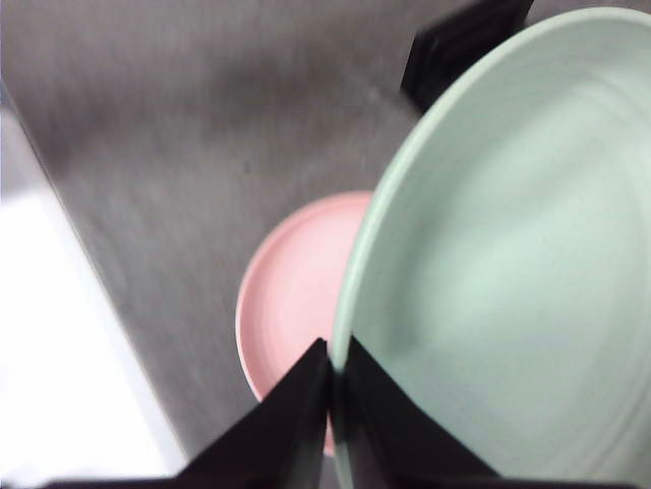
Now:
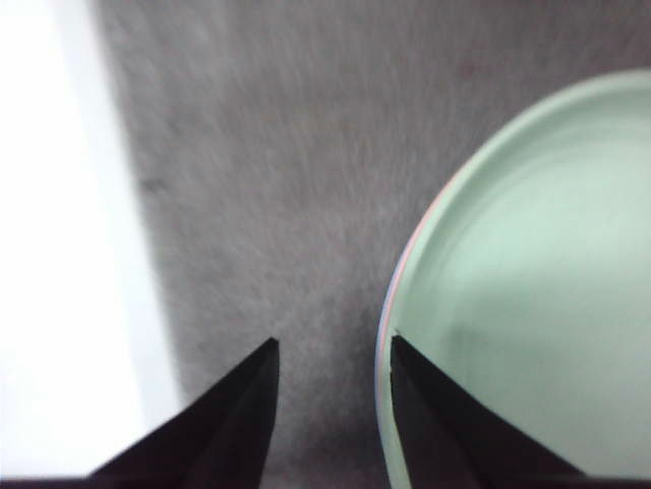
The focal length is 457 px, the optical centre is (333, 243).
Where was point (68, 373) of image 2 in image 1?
[106, 414]
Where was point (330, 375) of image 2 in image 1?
[233, 376]
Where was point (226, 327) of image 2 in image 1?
[176, 369]
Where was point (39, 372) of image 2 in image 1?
[92, 418]
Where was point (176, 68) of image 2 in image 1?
[122, 254]
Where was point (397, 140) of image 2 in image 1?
[236, 252]
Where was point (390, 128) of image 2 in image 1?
[231, 248]
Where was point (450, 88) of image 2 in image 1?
[254, 220]
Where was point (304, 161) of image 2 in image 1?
[193, 277]
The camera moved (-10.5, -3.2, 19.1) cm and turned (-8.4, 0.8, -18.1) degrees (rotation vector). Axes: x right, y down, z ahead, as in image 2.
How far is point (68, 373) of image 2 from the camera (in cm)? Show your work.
In image 1: (106, 414)
Lens distortion: small
Without the rotation = (106, 414) rotated by (8.4, -0.8, 18.1) degrees = (75, 266)
Disparity in y = 266 - 373 = -107 px
Pixels from centre = 266 - 243 = 23 px
Depth = (focal length * move down - pixels from centre * move ahead) / disparity = (457 * (-3.2) - 23 * 19.1) / (-107) = (-1462.4 - 439.3) / (-107) = -1901.7 / (-107) = 17.8 cm
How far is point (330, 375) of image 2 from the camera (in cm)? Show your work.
In image 1: (233, 376)
Lens distortion: small
Without the rotation = (233, 376) rotated by (8.4, -0.8, 18.1) degrees = (204, 270)
Disparity in x = 204 - 330 = -126 px
Pixels from centre = 204 - 333 = -129 px
Depth = (focal length * move right - pixels from centre * move ahead) / disparity = (457 * (-10.5) - (-129) * 19.1) / (-126) = (-4798.5 - (-2463.9)) / (-126) = -2334.6 / (-126) = 18.5 cm
